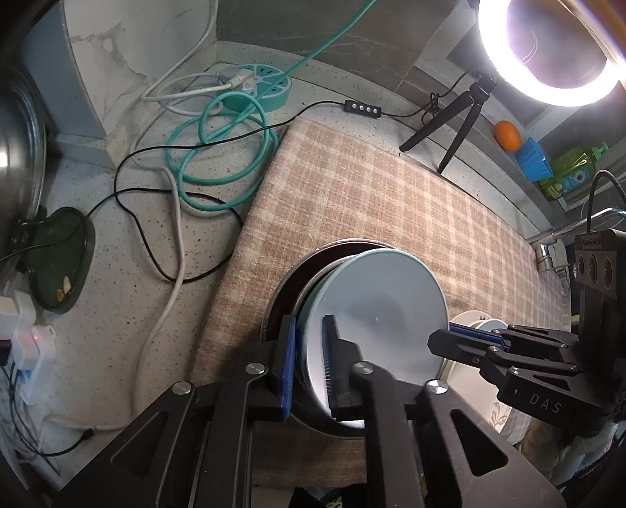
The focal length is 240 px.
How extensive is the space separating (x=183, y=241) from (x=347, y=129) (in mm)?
292

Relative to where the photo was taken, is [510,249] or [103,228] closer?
[103,228]

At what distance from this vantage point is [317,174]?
258mm

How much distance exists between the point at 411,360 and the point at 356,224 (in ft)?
0.499

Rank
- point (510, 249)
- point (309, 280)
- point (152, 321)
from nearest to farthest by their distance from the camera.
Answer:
point (309, 280) < point (152, 321) < point (510, 249)

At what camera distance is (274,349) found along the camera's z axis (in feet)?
0.300

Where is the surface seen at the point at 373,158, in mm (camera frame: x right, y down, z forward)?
(87, -136, 293)

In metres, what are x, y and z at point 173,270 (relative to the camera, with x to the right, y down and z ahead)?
(-0.140, 0.010, 0.221)

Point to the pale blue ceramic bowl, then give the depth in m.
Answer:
[384,309], 0.158 m

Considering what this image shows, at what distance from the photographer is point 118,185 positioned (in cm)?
22.2

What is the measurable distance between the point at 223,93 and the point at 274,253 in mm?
186

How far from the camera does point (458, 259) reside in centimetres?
28.5

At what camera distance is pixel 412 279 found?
152 mm

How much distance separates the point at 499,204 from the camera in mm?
427

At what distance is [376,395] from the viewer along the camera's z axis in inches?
2.45

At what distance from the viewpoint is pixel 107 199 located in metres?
0.214

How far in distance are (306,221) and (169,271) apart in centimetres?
15.1

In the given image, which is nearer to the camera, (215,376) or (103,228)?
(215,376)
